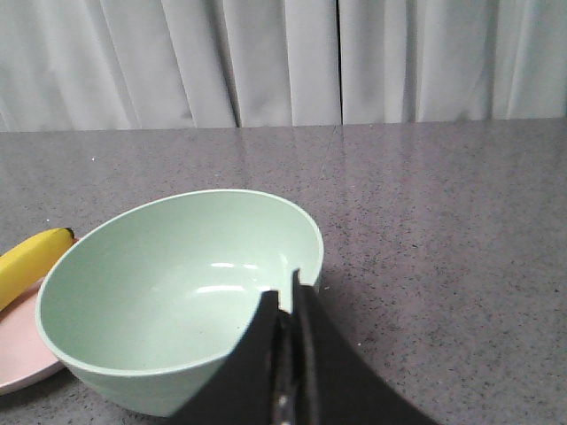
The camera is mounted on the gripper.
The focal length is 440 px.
Q: Give a pixel on a banana, and its distance along the optical axis in millimeters.
A: column 32, row 260, 440mm
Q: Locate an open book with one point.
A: I don't see the open book anywhere in the frame.
